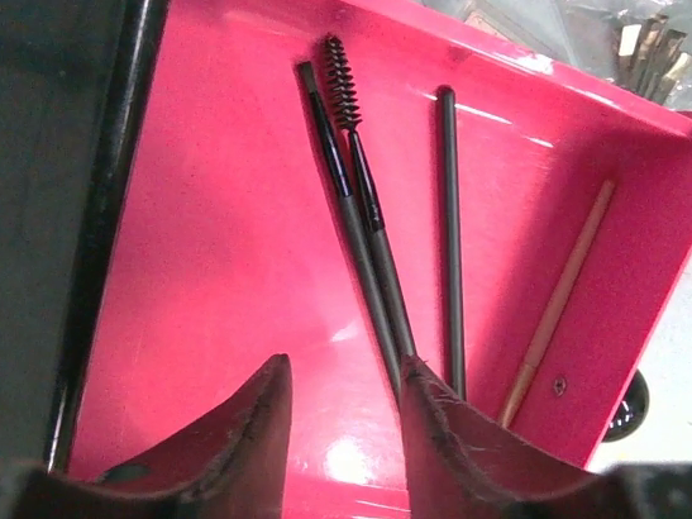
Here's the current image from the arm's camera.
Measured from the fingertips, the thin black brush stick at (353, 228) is four centimetres away.
